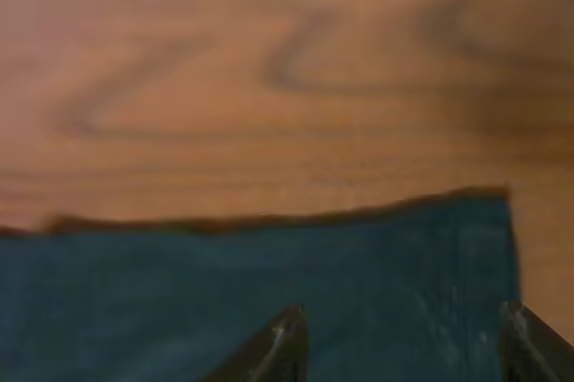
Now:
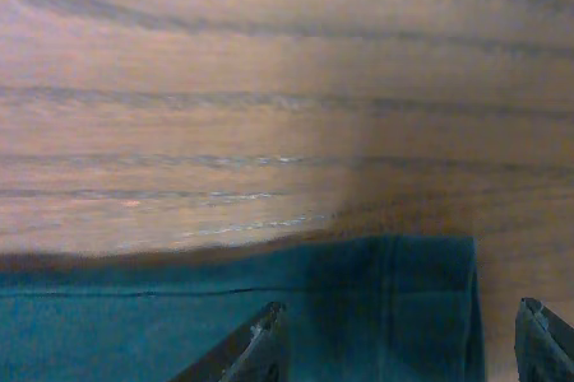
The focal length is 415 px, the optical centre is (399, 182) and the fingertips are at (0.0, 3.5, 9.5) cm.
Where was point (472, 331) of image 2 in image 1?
[509, 246]
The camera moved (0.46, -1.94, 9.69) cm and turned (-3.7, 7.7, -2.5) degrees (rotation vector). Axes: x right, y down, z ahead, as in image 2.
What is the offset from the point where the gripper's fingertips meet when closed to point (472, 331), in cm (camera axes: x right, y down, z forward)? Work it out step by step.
Same point in image 1: (509, 246)
Lens distortion: small
With the camera's turn undone = (509, 246) rotated by (3.7, -7.7, 2.5) degrees = (448, 221)
Parallax in y = 221 - 331 = -110 px
Pixels from centre = 221 - 182 = 39 px
Depth = (focal length * move down - pixels from centre * move ahead) / parallax = (415 * (-1.94) - 39 * 9.69) / (-110) = (-805.1 - 377.91) / (-110) = -1183.01 / (-110) = 10.8 cm
Right of the camera = (x - centre x) * depth / focal length = (472 - 399) * 10.8 / 415 = 1.9 cm
Down from the camera = (y - centre y) * depth / focal length = (331 - 182) * 10.8 / 415 = 3.9 cm
From the fingertips = (right, down, depth) - fingertips = (1.9, 3.9, 10.8) - (0.0, 3.5, 9.5) = (1.9, 0.4, 1.3) cm
Between the fingers? maybe
